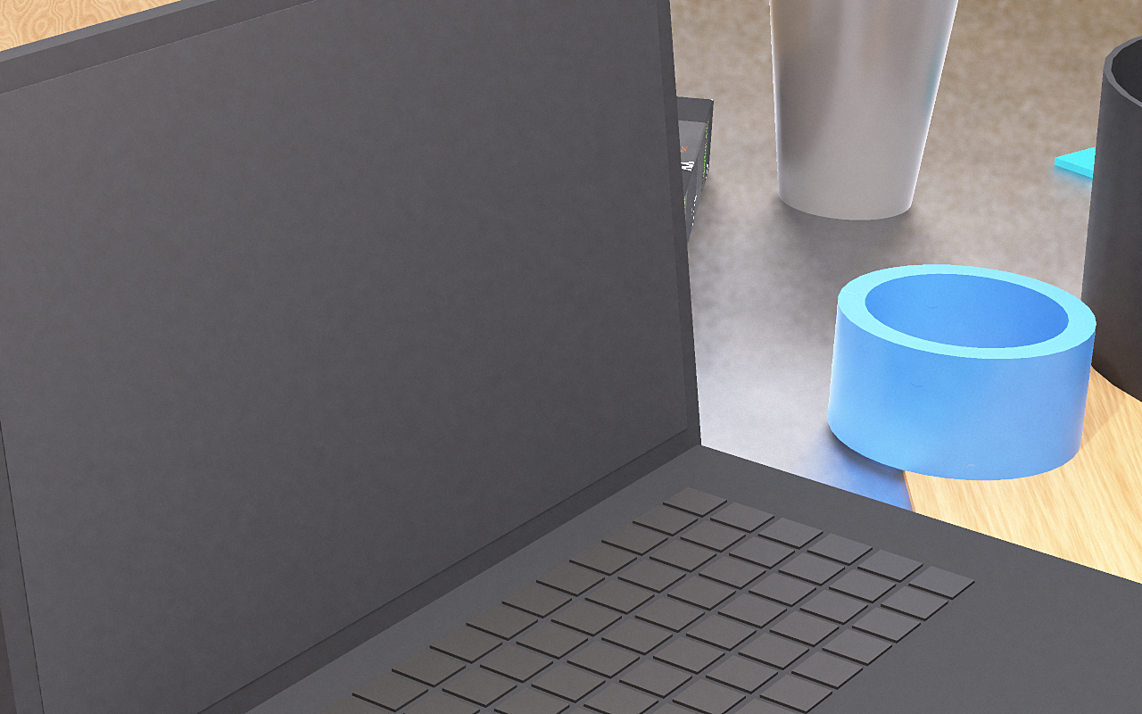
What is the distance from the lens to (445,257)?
2.847ft

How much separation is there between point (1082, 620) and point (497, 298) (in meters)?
0.214

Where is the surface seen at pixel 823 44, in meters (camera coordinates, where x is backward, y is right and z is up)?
(-1.248, 0.113, 0.140)

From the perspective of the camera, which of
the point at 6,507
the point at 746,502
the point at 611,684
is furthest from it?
the point at 746,502

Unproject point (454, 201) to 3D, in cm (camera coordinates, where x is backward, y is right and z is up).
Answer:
(-86.9, -3.6, 4.9)

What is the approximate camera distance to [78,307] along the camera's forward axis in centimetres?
73.7

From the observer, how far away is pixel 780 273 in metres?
1.215

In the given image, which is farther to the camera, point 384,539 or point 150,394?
point 384,539

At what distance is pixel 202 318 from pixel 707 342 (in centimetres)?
39.2

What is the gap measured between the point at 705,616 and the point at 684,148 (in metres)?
0.413

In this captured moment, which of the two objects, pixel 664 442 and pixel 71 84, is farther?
pixel 664 442

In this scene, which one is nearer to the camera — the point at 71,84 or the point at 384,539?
the point at 71,84

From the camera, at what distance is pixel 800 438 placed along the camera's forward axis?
1.051m

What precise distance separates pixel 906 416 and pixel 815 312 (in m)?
0.165

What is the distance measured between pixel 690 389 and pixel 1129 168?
0.209 metres

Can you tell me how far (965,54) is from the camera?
155.2cm

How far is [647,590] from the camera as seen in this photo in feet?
2.941

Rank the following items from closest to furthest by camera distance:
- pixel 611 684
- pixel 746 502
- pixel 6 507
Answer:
pixel 6 507 < pixel 611 684 < pixel 746 502

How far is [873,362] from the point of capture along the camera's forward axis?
3.340ft

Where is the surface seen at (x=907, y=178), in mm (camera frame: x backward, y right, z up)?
(-1288, 156, 82)

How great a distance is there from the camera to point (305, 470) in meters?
0.822

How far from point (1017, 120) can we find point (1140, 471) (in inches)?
17.42

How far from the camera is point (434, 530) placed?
878mm
